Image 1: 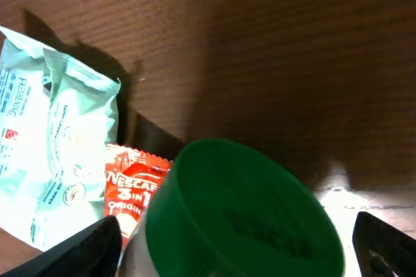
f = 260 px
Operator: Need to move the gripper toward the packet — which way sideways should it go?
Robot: left
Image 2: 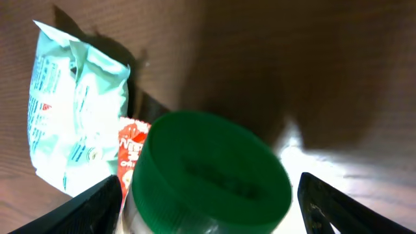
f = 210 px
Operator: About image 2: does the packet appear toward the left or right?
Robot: left
